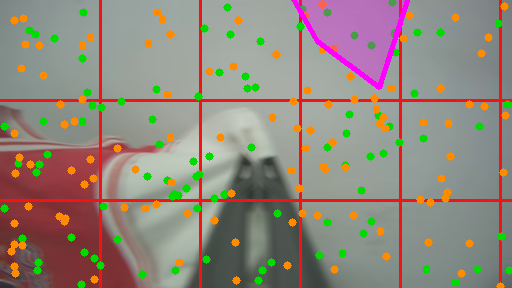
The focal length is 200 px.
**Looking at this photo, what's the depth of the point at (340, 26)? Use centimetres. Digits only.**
31

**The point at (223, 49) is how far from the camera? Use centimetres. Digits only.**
35

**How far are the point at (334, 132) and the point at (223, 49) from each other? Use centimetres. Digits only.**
26

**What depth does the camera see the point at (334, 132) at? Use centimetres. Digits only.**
39

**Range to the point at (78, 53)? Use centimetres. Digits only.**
35

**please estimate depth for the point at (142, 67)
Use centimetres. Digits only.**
36

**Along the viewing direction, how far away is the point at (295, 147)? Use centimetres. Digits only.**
41

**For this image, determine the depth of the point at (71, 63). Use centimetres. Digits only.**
36

